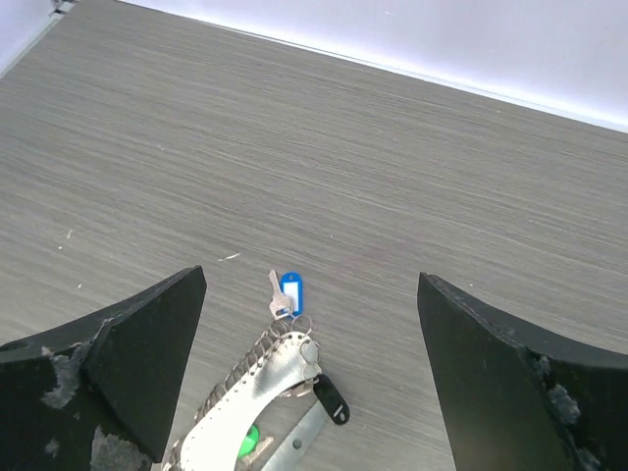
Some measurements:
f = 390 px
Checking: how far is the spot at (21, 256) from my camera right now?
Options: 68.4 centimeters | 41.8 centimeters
41.8 centimeters
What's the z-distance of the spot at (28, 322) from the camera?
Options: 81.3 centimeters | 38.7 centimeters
38.7 centimeters
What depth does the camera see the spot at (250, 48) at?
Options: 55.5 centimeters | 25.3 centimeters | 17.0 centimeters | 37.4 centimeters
55.5 centimeters
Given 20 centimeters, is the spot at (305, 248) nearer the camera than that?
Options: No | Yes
No
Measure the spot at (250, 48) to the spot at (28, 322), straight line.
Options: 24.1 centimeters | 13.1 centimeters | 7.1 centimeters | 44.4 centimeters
44.4 centimeters
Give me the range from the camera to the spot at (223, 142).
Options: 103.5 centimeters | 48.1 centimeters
48.1 centimeters
